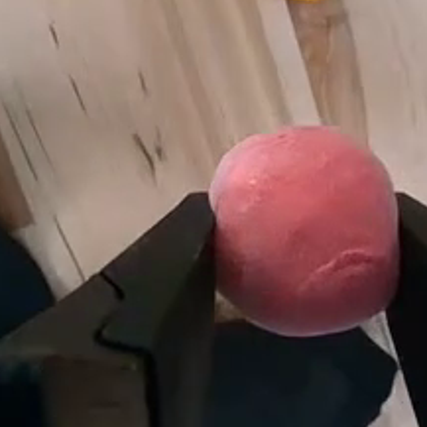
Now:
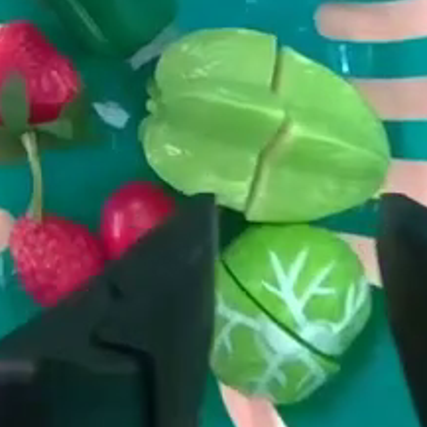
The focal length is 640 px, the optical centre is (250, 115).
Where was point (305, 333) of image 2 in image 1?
out of view
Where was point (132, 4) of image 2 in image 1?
out of view
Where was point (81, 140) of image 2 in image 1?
out of view
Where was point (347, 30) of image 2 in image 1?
out of view
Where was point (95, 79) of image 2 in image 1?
out of view
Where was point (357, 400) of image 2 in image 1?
out of view
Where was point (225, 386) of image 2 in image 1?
out of view
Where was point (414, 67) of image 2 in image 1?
out of view
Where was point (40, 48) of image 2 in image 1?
out of view
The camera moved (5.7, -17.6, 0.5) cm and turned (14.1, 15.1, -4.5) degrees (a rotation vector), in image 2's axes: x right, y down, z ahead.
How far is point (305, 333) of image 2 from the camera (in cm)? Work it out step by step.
In image 1: out of view, so can't triangulate
Depth ≈ 17.2 cm
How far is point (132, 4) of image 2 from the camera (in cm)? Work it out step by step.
In image 1: out of view, so can't triangulate
Depth ≈ 17.1 cm
